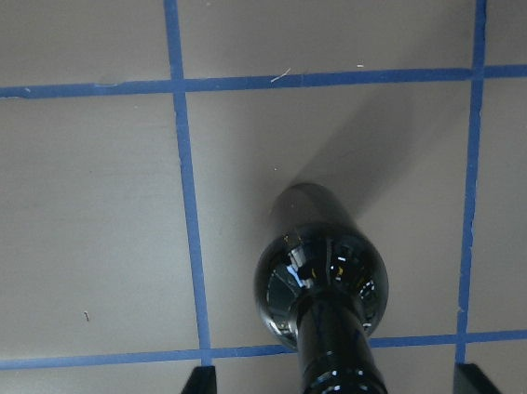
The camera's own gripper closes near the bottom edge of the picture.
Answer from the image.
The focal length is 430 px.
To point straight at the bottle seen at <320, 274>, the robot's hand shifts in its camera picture up.
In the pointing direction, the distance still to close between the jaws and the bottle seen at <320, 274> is five centimetres.
